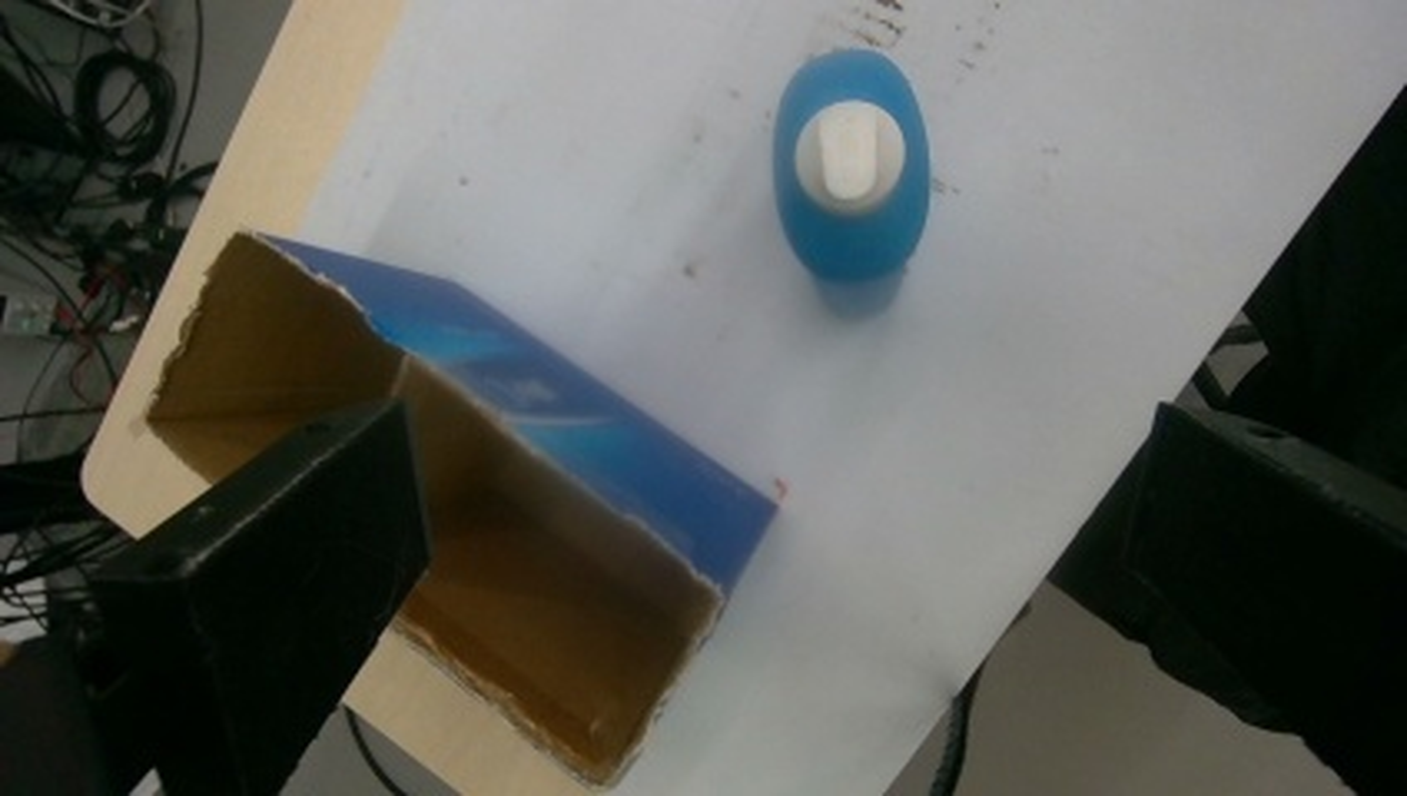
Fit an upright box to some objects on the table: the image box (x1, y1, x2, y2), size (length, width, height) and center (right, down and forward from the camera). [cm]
1. blue pump bottle: [773, 50, 929, 315]; [7.9, 4.8, 19.8]; [6.3, -8.2, 30.4] cm
2. blue cardboard box: [146, 232, 777, 786]; [26.0, 11.5, 16.5]; [-10.2, 3.5, 36.3] cm

